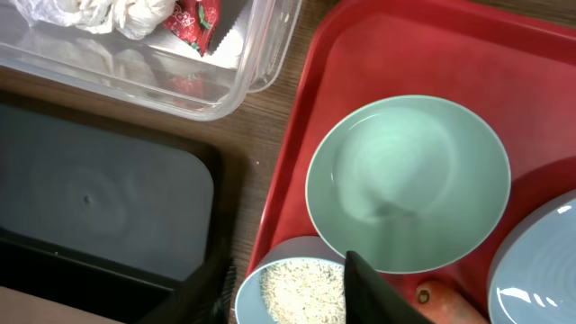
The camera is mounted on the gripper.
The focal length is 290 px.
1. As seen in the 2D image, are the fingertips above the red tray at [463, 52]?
No.
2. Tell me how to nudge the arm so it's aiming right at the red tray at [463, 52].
Move the gripper 116 mm to the right and 54 mm up.
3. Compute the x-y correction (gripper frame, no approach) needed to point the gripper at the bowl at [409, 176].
The in-plane displacement from the gripper axis to the bowl at [409, 176] amounts to 93 mm to the right and 35 mm down.
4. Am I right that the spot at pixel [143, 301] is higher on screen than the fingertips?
No.
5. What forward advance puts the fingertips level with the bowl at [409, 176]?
The bowl at [409, 176]: 125 mm.
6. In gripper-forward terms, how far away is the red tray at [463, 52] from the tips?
133 mm from the fingertips.
